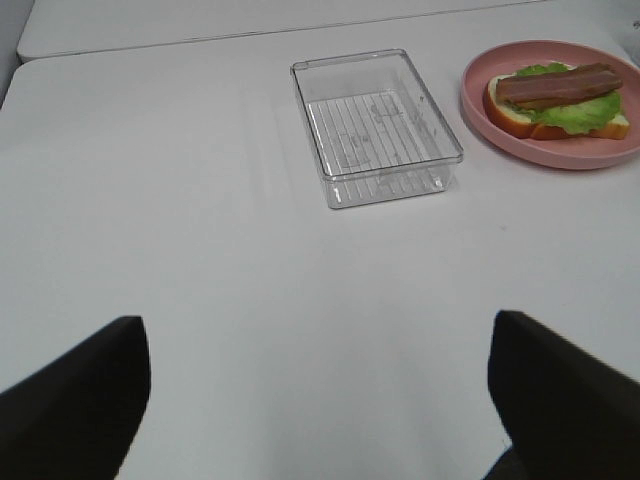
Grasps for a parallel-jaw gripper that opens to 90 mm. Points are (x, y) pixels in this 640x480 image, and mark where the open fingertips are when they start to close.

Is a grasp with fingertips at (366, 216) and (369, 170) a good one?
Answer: Yes

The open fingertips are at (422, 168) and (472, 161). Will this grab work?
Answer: No

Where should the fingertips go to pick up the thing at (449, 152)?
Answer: [[401, 123], [447, 116]]

